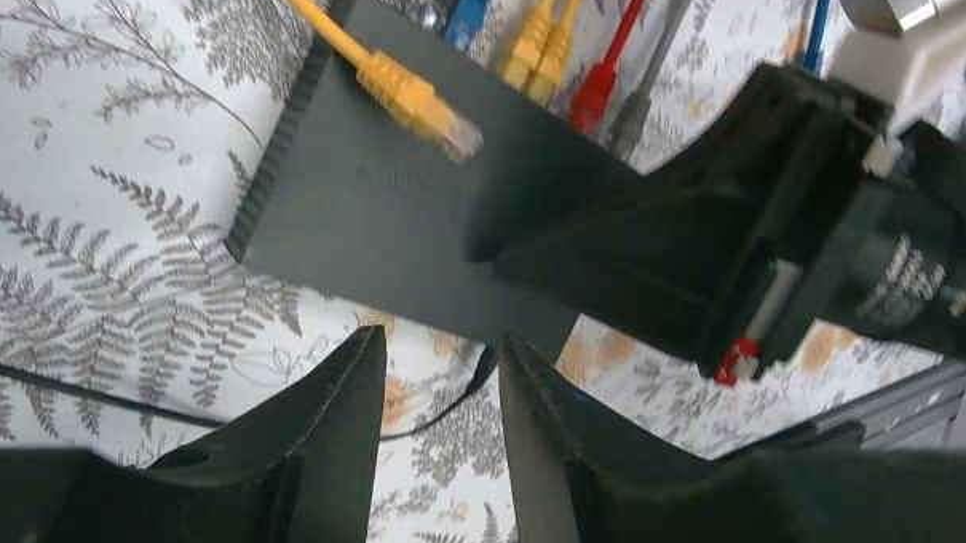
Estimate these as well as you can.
**Do we move right or left to line up with the red plug located at 591,98?**
Right!

**Do we move right or left to line up with the yellow plug located at 406,95?**
Left!

